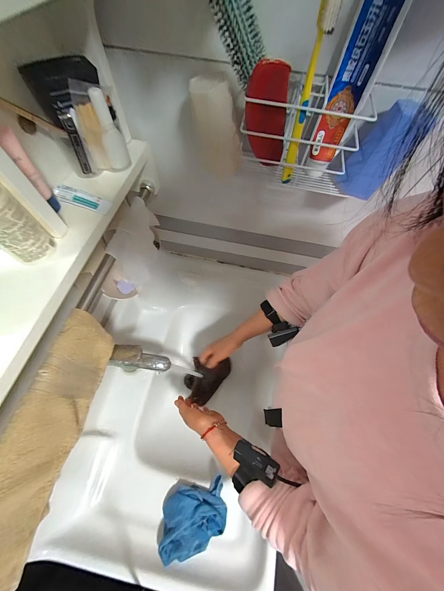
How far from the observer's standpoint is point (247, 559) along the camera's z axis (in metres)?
0.417

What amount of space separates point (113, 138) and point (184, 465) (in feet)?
2.221

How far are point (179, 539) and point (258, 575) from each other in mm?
161

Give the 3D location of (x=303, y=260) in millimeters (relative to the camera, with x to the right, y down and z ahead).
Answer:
(234, -99, 606)

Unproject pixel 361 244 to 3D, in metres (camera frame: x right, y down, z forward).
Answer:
(0.174, -0.064, 0.264)

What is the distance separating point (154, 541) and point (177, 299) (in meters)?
0.538

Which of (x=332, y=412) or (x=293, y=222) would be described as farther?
(x=293, y=222)

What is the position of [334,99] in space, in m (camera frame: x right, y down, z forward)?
(0.150, -0.261, 0.283)

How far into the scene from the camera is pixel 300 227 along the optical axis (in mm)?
512

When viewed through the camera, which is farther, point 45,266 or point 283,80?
point 45,266

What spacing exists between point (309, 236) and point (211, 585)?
2.393 feet

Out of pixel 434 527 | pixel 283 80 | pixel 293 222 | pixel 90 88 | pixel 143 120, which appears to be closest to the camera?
pixel 434 527

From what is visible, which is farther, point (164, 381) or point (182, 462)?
point (164, 381)

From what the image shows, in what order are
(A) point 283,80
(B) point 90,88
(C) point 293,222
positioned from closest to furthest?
(A) point 283,80
(B) point 90,88
(C) point 293,222

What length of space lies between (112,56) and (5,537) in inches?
25.18

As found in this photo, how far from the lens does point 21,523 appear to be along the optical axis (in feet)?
0.890

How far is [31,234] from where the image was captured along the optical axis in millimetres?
235

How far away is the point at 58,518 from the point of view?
41.6cm

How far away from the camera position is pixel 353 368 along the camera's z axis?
0.247m

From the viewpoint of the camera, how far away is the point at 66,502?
431 mm

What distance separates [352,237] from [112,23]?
0.415 metres

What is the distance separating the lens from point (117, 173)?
0.346 meters

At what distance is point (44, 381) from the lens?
0.270 meters
